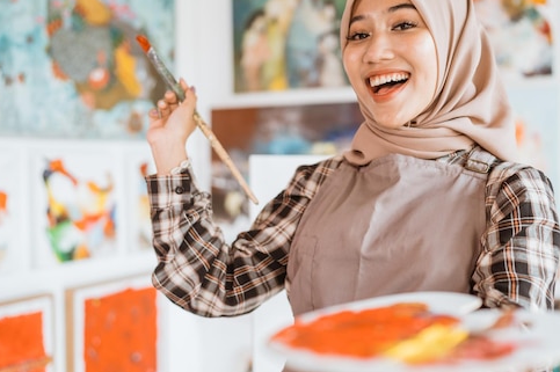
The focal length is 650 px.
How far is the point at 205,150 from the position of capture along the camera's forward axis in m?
2.57

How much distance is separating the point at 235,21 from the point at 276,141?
0.50 m

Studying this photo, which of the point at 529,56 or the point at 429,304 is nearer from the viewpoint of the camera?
the point at 429,304

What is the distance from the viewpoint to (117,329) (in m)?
2.13

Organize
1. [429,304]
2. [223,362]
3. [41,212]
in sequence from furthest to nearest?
[223,362] → [41,212] → [429,304]

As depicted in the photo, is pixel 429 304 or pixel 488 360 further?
pixel 429 304

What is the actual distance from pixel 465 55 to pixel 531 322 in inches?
21.5

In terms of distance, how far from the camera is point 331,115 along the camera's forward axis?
2282 mm

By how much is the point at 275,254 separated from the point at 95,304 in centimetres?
110

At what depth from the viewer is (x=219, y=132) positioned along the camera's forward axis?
8.31ft

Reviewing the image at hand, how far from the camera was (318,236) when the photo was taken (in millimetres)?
1029

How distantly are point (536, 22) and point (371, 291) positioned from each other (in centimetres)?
136

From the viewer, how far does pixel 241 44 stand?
2476 millimetres

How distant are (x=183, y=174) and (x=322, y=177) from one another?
0.25m

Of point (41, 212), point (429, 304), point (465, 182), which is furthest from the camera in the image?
point (41, 212)

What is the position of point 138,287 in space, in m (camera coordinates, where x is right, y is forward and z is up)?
(-0.48, 2.21, -0.34)

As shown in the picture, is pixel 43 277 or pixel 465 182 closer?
pixel 465 182

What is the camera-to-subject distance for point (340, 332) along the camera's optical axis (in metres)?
0.64

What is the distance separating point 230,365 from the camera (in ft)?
8.24

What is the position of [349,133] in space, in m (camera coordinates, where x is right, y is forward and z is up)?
(0.24, 2.25, 0.18)

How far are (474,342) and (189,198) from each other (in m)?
0.60

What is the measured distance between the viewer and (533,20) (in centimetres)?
196

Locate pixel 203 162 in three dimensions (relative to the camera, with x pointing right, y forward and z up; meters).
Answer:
(-0.30, 2.57, 0.09)
